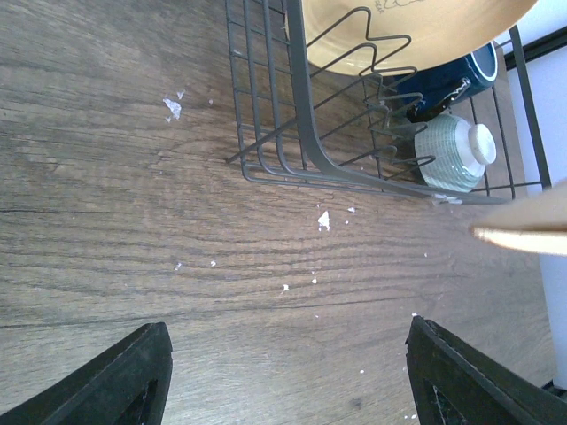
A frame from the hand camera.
Q: Scanning the gripper left-to-right across the camera view, does it line up with the mug @ (446, 84) before or after crossing where it is now?
1: after
2: before
A: 1
Q: For a narrow frame that holds only half the photo, right or left, which half should go in so the part of the cream plate @ (446, 30) is included?
1: left
2: right
A: 2
